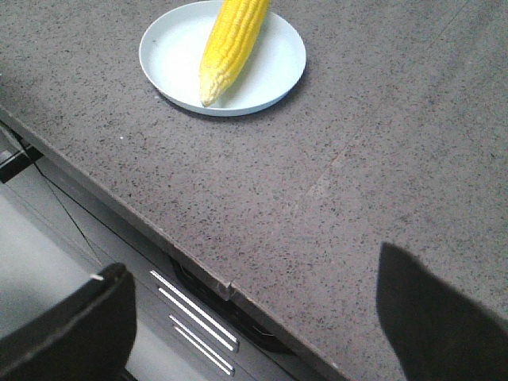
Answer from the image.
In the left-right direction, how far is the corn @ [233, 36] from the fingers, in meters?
left 0.024 m
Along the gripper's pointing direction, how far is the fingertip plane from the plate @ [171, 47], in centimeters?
around 38.8 cm
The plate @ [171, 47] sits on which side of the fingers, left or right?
left
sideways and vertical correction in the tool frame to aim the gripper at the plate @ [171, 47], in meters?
left 0.099 m / up 0.057 m
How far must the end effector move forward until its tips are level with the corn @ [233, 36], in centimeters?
around 33.3 cm
